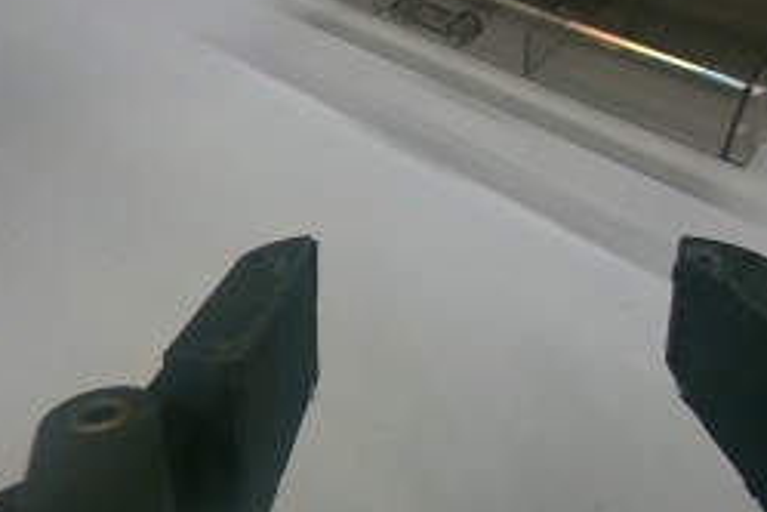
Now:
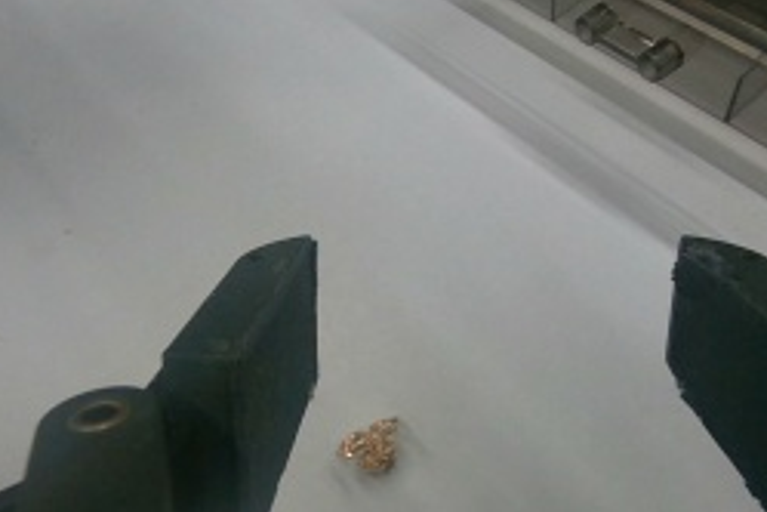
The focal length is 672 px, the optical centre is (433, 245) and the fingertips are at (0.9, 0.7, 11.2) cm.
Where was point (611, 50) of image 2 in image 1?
[422, 28]
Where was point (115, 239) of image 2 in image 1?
out of view
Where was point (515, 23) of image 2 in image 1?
[357, 29]
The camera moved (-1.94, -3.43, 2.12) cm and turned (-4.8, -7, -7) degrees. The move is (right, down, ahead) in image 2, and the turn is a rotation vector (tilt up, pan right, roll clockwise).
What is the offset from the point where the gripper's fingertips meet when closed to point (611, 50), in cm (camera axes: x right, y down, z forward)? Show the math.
Match in image 1: (422, 28)
Lens distortion: small
Corrected for the turn = (422, 28) rotated by (4.8, 7, 7) degrees = (536, -33)
Shift in y = -33 − 50 = -83 px
Pixels from centre = -33 − 245 = -278 px
Depth = (focal length × move down − pixels from centre × move ahead) ÷ shift = (672 × (-3.43) − (-278) × 2.12) ÷ (-83) = (-2304.96 − (-589.36)) ÷ (-83) = -1715.6 ÷ (-83) = 20.7 cm
Right of the camera = (x − centre x) × depth ÷ focal length = (611 − 433) × 20.7 ÷ 672 = 5.5 cm
Down from the camera = (y − centre y) × depth ÷ focal length = (50 − 245) × 20.7 ÷ 672 = -6.0 cm
From the fingertips = (right, down, depth) − fingertips = (5.5, -6.0, 20.7) − (0.9, 0.7, 11.2) = (4.6, -6.7, 9.5) cm
Between the fingers? no
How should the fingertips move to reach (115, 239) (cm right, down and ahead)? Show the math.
Match in image 1: out of view, so can't triangulate
Depth by eye ≈ 23.1 cm
Right of the camera = (x − centre x) × depth ÷ focal length = (115 − 433) × 23.1 ÷ 672 = -10.9 cm
Down from the camera = (y − centre y) × depth ÷ focal length = (239 − 245) × 23.1 ÷ 672 = -0.2 cm
From the fingertips = (right, down, depth) − fingertips = (-10.9, -0.2, 23.1) − (0.9, 0.7, 11.2) = (-11.8, -0.9, 11.9) cm
Between the fingers? no
